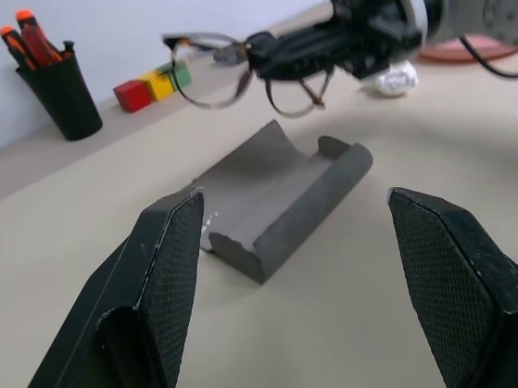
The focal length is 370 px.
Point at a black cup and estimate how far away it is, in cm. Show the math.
Position in the image: (80, 110)
Opposite edges: (47, 67), (76, 139)
Size in the image = √((76 - 47)² + (139 - 67)²) = 78 px
Physical size ≈ 11.1 cm
Depth = focal length · physical size / size in the image = 370 · 11.1 / 78 = 52.7 cm
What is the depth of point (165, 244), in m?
0.071
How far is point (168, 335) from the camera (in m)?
0.069
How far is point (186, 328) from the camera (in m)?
0.080
